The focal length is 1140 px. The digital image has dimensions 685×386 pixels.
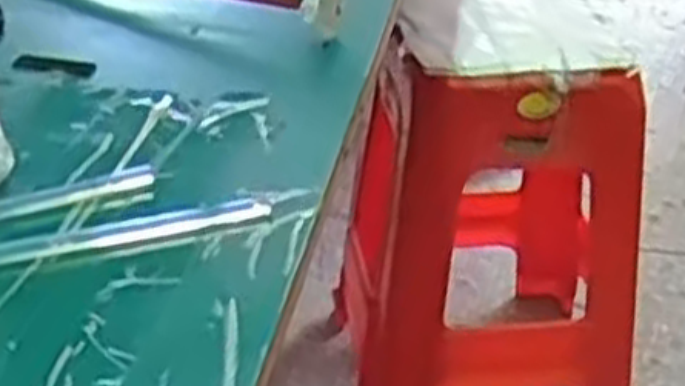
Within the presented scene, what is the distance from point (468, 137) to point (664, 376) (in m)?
0.565

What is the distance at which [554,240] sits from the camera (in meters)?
1.724

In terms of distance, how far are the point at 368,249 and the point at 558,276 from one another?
391 millimetres

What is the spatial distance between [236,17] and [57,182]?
0.217 metres

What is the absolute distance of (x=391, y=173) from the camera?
4.642 feet

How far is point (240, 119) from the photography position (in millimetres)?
623

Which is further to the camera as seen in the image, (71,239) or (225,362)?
(71,239)

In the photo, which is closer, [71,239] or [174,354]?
[174,354]

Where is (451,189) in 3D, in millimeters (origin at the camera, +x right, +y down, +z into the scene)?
(130, -4, 1345)

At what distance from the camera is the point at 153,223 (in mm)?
523

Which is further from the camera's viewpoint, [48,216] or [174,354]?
[48,216]

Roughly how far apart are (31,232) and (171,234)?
0.058 m

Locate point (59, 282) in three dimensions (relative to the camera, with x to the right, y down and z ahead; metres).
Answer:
(-0.114, 0.037, 0.484)

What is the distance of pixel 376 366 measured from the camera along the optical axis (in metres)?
1.434

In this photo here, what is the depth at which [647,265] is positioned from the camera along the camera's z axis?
6.321 ft

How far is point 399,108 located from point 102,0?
680 mm

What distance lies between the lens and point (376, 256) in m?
1.486

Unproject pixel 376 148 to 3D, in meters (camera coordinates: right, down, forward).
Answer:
(0.046, -0.058, 1.508)

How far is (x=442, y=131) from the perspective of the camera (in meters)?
1.311

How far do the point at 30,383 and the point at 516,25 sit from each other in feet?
3.631

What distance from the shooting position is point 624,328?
147.9 cm
